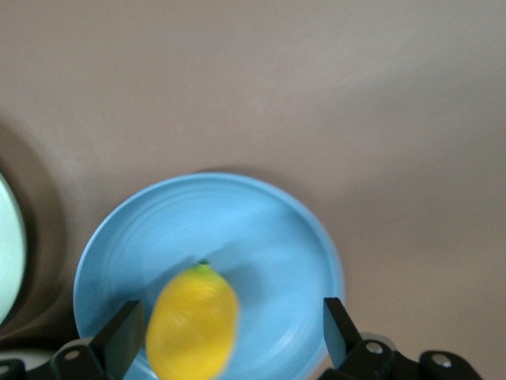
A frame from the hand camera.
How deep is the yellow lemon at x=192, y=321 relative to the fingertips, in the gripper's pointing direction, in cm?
Along the tool axis, the yellow lemon at x=192, y=321 sits beyond the tool tip by 3 cm.

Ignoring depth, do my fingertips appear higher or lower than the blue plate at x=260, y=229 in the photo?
In the photo, the fingertips appear lower than the blue plate at x=260, y=229.

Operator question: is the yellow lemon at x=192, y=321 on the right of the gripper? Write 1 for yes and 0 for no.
0

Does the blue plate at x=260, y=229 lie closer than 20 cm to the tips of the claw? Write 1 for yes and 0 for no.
1

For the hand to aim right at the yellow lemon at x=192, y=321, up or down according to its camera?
For the fingers to point right at the yellow lemon at x=192, y=321, the wrist-cam view says move down.

